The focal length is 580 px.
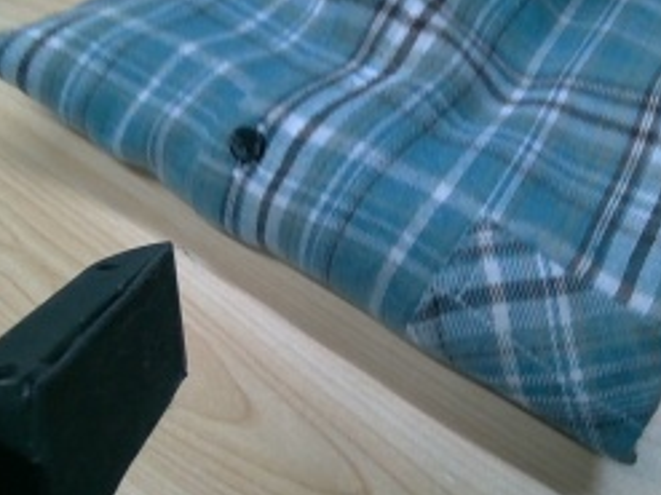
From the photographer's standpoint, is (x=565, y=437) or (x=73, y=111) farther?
(x=73, y=111)

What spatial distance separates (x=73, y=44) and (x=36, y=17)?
0.10 m

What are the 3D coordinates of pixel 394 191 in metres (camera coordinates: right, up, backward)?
(0.018, 0.016, -0.161)

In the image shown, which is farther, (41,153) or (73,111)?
(41,153)

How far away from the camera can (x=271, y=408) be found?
174mm

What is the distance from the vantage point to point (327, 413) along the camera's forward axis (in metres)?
0.17

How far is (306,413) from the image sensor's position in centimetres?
17.2

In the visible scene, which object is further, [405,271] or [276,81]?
[276,81]

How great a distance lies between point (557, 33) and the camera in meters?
0.21

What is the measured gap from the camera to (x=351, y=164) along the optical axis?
165 mm

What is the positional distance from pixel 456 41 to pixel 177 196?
10.8 centimetres

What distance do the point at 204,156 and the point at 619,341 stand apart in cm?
12.9

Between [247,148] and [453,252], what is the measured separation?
0.07m

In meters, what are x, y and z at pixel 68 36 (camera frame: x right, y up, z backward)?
(-0.089, 0.073, -0.205)

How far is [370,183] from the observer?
162 mm

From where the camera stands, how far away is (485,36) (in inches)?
7.96

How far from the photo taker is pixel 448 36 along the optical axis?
187 mm

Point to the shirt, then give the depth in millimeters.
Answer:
(421,103), 178 millimeters
